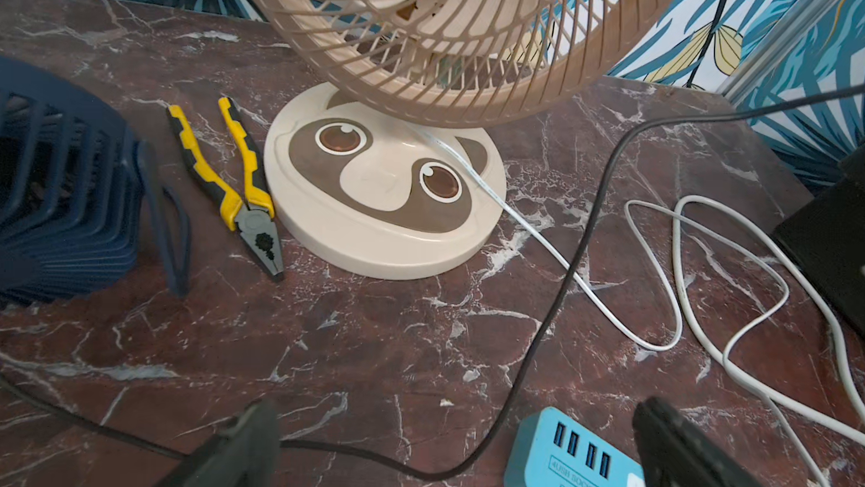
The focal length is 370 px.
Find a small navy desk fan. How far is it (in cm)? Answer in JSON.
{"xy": [41, 169], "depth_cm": 16.1}
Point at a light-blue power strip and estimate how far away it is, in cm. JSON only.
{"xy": [572, 481], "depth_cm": 21.7}
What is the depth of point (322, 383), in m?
0.236
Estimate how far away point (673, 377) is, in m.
0.313
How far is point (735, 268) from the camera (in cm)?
41.9
